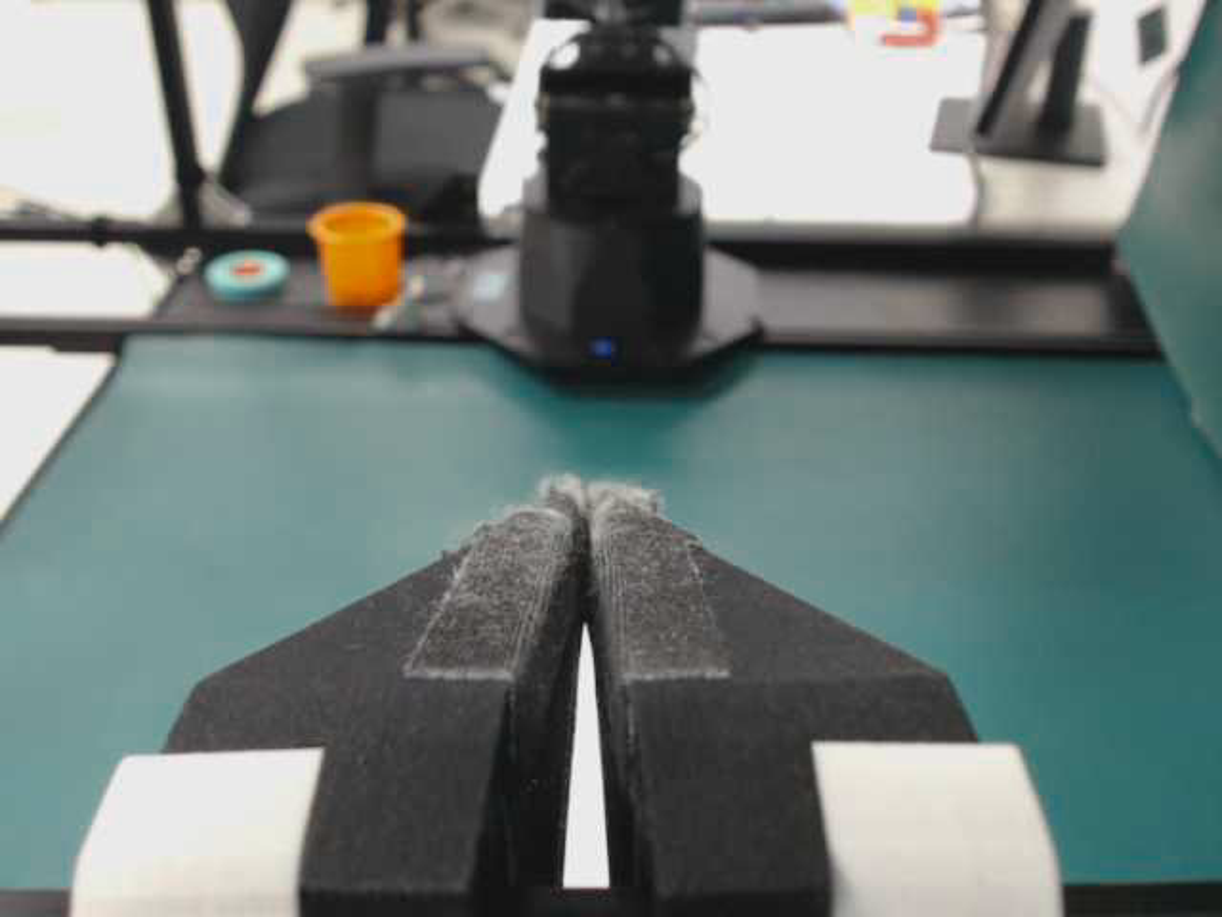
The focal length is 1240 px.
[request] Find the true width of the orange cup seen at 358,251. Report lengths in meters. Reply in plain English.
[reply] The width across the orange cup seen at 358,251 works out to 0.056 meters.
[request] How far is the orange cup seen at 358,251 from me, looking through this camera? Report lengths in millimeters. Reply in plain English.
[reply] Relative to the camera, the orange cup seen at 358,251 sits at a depth of 801 millimeters.
